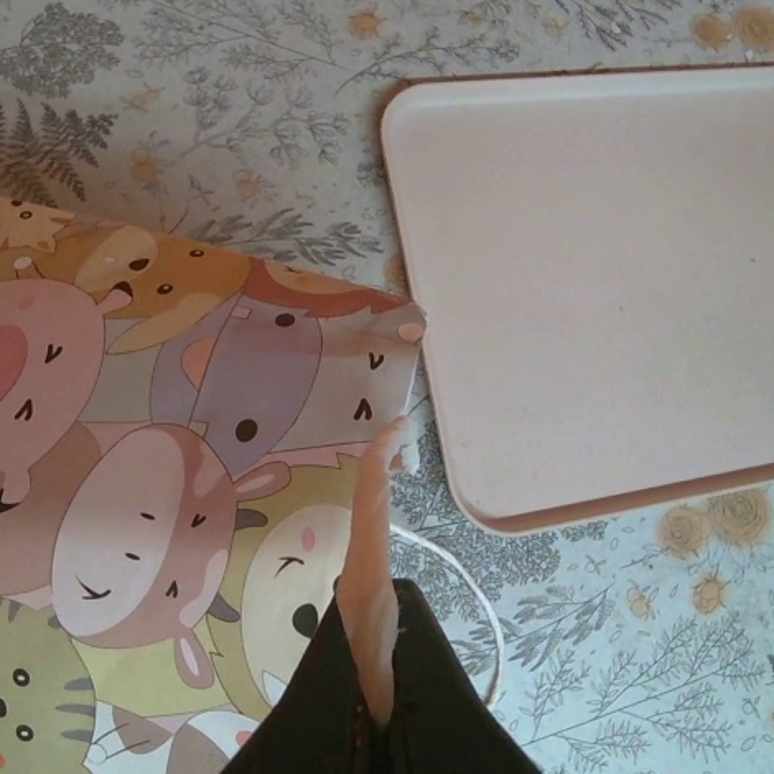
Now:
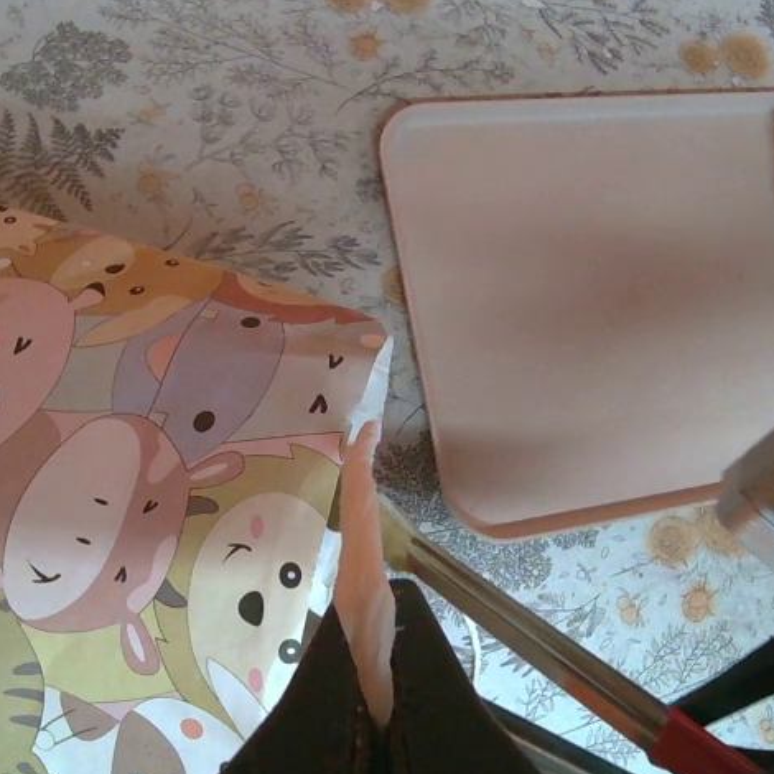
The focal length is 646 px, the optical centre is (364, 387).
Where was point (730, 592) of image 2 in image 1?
[742, 582]
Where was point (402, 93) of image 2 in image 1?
[403, 73]
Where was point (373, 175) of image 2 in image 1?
[374, 159]
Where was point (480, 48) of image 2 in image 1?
[483, 25]
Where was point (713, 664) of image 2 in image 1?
[725, 656]
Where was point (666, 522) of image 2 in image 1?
[676, 513]
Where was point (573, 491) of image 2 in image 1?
[582, 482]
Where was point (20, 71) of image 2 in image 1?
[8, 56]
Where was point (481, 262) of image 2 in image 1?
[486, 248]
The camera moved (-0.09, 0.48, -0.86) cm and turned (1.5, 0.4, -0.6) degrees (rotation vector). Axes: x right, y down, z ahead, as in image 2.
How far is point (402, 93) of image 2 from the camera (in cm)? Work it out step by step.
In image 1: (403, 73)
Lens distortion: small
With the camera's turn undone = (403, 73) rotated by (-1.5, -0.4, 0.6) degrees = (401, 94)
Disparity in x = 401 - 402 = -1 px, too small to triangulate
Depth ≈ 41.1 cm
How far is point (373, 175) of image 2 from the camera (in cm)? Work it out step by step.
In image 1: (374, 159)
Lens distortion: small
With the camera's turn undone = (374, 159) rotated by (-1.5, -0.4, 0.6) degrees = (372, 178)
Disparity in y = 178 - 175 = 3 px, too small to triangulate
Depth ≈ 39.5 cm
